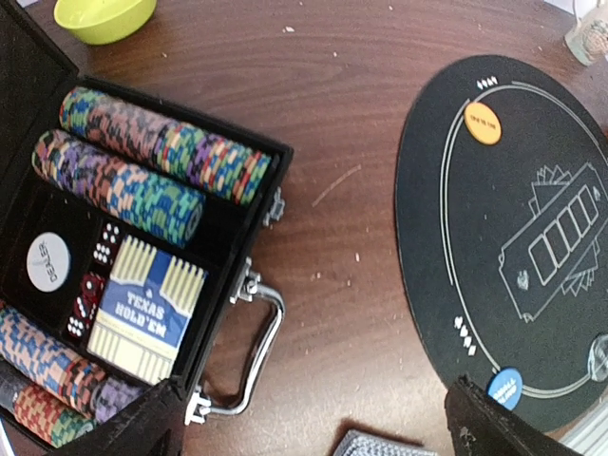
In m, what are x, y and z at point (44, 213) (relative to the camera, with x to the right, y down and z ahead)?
(-0.226, -0.020, 0.203)

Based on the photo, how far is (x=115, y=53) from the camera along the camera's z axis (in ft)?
0.80

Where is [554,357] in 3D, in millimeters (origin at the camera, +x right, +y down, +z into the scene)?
(270, 135, 270)

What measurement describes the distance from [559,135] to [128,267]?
50.0 cm

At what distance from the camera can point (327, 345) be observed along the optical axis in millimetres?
235

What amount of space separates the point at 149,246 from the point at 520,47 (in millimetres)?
531

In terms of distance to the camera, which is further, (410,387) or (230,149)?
(410,387)

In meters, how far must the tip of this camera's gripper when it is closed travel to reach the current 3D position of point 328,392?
0.15

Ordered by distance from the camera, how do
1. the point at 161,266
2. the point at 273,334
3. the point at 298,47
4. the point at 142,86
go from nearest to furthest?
the point at 161,266
the point at 273,334
the point at 142,86
the point at 298,47

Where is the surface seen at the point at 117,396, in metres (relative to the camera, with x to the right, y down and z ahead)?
(-0.129, 0.105, 0.165)

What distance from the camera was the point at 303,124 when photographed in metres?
0.26

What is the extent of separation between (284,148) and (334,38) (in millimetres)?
162

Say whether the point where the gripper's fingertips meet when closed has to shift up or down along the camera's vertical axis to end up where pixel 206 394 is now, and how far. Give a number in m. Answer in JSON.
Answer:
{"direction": "down", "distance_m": 0.067}

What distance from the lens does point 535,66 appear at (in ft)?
1.14

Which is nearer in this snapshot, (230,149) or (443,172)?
(230,149)

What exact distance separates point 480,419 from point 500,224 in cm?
26.1

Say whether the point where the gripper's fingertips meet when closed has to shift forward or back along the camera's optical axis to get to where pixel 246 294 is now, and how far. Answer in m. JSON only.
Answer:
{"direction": "forward", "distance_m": 0.111}

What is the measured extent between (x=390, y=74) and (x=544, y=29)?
40.5 centimetres

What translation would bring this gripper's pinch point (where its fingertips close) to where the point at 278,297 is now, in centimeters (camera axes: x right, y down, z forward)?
(-2.5, -0.9, 12.8)

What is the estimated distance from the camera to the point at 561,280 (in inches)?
11.31

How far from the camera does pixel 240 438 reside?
211 millimetres

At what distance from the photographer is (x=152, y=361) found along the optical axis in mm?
187

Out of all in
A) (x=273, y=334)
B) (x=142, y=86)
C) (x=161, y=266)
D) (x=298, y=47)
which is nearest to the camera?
(x=161, y=266)

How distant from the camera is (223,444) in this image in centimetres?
20.7

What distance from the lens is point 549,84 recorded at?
0.35m

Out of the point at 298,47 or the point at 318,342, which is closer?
the point at 318,342

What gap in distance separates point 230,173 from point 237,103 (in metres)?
0.09
